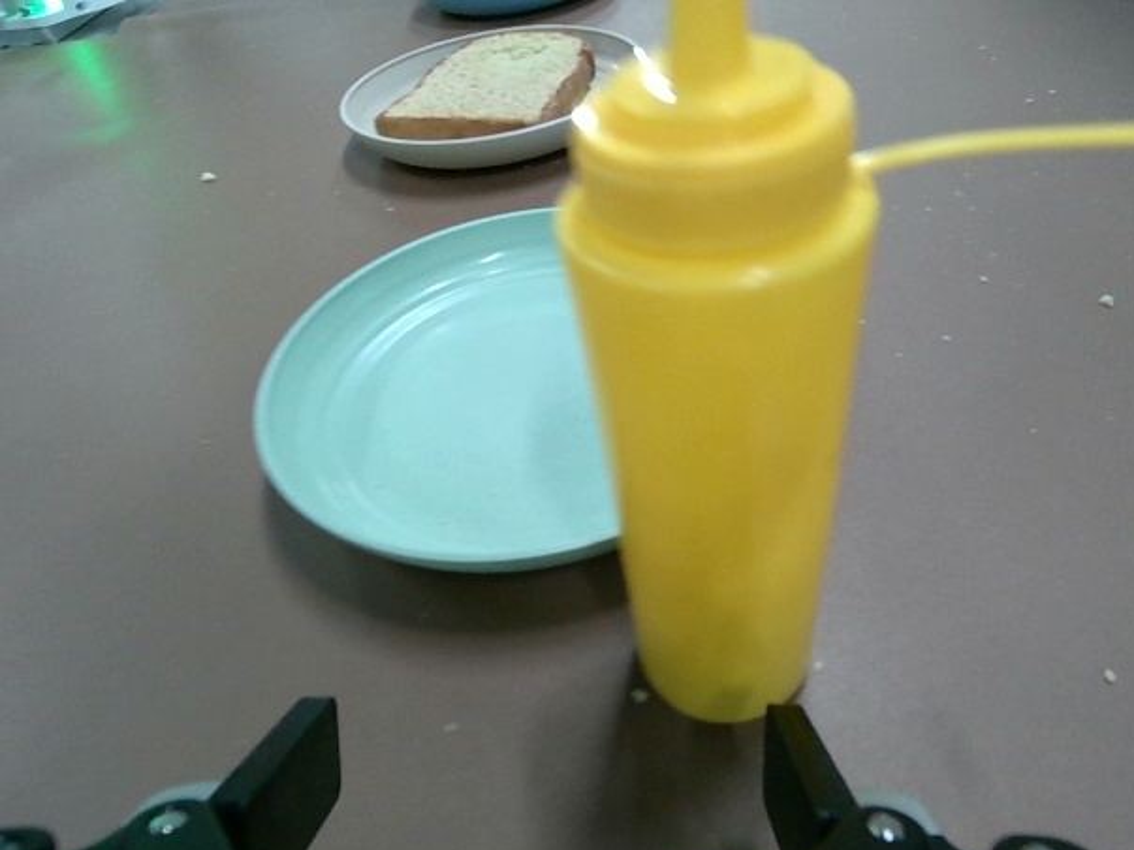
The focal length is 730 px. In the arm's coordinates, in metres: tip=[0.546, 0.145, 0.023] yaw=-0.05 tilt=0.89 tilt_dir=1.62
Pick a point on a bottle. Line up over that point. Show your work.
Bottle: pixel (717, 217)
Spot straight below the gripper: (578, 769)
Offset right in the picture ≈ 0.038 m
Offset up in the picture ≈ 0.012 m
Picture right, in the arm's axes = (cos(yaw), sin(yaw)) = (cos(-0.05), sin(-0.05)) = (0.999, -0.050)
Picture up, in the arm's axes = (-sin(yaw), cos(yaw)) = (0.050, 0.999)
Move = offset right × picture right + offset up × picture up = 0.038 × (0.999, -0.050) + 0.012 × (0.050, 0.999) = (0.039, 0.010) m
Target = tip + move = (0.546, 0.145) + (0.039, 0.010) = (0.585, 0.155) m
Distance to move = √(0.039² + 0.010²) = 0.040 m
Lined up before moving (within 0.02 m)? 0.040 ≥ 0.02, so no
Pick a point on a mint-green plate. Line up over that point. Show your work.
Mint-green plate: pixel (427, 424)
Spot straight below the gripper: (578, 769)
Offset right in the picture ≈ -0.057 m
Offset up in the picture ≈ 0.128 m
Picture right, in the arm's axes = (cos(yaw), sin(yaw)) = (cos(-0.05), sin(-0.05)) = (0.999, -0.050)
Picture up, in the arm's axes = (-sin(yaw), cos(yaw)) = (0.050, 0.999)
Move = offset right × picture right + offset up × picture up = -0.057 × (0.999, -0.050) + 0.128 × (0.050, 0.999) = (-0.051, 0.131) m
Target = tip + move = (0.546, 0.145) + (-0.051, 0.131) = (0.495, 0.276) m
Distance to move = √((-0.051)² + 0.131²) = 0.141 m
Lined up before moving (within 0.02 m)? 0.141 ≥ 0.02, so no
